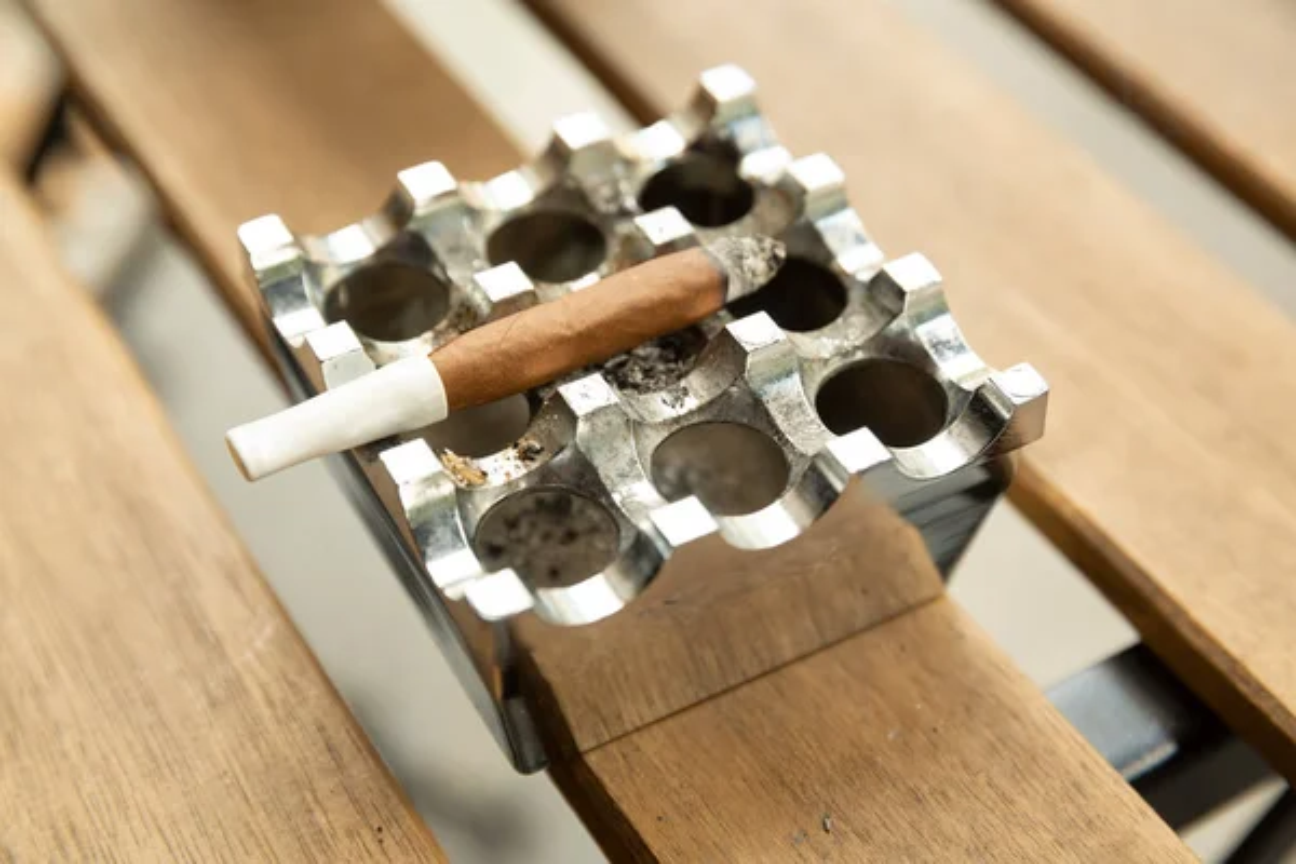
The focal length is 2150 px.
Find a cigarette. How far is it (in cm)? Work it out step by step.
Position in the image: (510, 355)
Edges: (234, 459), (783, 251)
Apparent span = √((783 − 234)² + (459 − 251)²) = 587 px
Physical span ≈ 8.8 cm
Depth = focal length × physical span ÷ apparent span = 2150 × 8.8 ÷ 587 = 32.2 cm
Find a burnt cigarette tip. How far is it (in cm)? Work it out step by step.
Position in the image: (748, 262)
Edges: (720, 266), (787, 253)
Apparent span = √((787 − 720)² + (266 − 253)²) = 68 px
Physical span ≈ 1.1 cm
Depth = focal length × physical span ÷ apparent span = 2150 × 1.1 ÷ 68 = 34.8 cm
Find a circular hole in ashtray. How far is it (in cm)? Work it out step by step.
Position in the image: (547, 536)
Edges: (474, 536), (618, 538)
Apparent span = √((618 − 474)² + (538 − 536)²) = 144 px
Physical span ≈ 2.4 cm
Depth = focal length × physical span ÷ apparent span = 2150 × 2.4 ÷ 144 = 35.8 cm
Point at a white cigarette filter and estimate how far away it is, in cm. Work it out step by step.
Position in the image: (342, 417)
Edges: (234, 456), (441, 383)
Apparent span = √((441 − 234)² + (456 − 383)²) = 219 px
Physical span ≈ 3.2 cm
Depth = focal length × physical span ÷ apparent span = 2150 × 3.2 ÷ 219 = 31.4 cm
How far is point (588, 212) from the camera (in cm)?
36.0
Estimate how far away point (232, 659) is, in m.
0.35
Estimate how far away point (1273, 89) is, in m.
0.46
